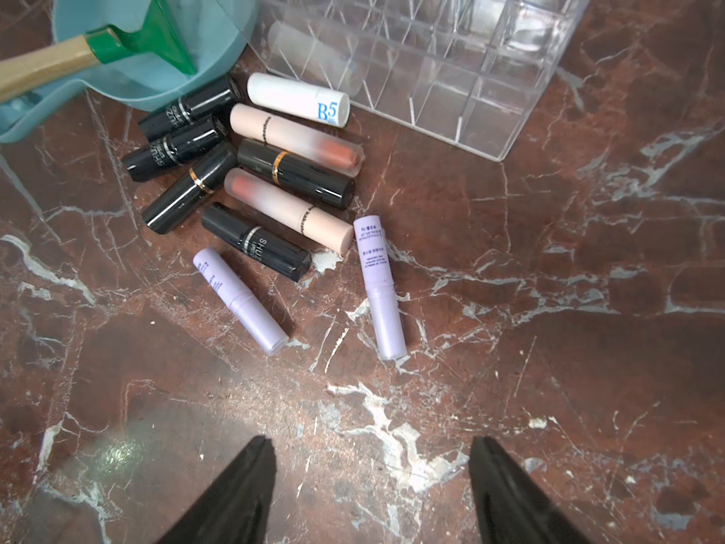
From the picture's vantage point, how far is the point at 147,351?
0.770ft

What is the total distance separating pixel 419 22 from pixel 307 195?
4.94 inches

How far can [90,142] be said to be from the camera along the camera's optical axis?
256 mm

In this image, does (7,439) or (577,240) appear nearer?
(577,240)

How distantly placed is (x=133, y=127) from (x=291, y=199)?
0.158 metres

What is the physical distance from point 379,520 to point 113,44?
351 mm

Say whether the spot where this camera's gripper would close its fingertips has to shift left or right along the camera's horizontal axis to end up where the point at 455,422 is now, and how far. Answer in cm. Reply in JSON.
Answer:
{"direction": "right", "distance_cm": 5.4}

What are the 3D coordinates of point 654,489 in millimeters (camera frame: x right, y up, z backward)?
(158, -109, -160)

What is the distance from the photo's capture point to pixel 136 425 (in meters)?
0.234

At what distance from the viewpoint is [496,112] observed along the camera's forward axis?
185 mm

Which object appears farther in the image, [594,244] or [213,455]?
[213,455]

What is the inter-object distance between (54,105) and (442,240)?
0.289m

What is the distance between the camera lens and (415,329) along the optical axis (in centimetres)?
19.2

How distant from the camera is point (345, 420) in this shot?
0.199 meters

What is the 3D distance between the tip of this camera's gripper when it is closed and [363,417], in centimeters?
10.8

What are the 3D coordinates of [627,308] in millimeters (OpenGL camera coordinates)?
(148, -19, -167)

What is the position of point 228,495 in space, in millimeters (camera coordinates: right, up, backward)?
(-30, -47, -70)

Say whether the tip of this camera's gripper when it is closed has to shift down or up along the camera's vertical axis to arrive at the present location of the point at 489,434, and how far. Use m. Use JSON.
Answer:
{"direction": "down", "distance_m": 0.039}

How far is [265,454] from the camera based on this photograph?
8.8cm

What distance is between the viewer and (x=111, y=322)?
0.243 meters

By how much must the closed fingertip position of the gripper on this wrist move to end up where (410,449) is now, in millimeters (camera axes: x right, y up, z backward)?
(27, -52, -94)

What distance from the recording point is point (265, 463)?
0.288ft

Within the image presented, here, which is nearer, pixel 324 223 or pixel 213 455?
pixel 324 223

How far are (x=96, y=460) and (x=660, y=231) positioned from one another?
1.341 feet

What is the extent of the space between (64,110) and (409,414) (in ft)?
1.172
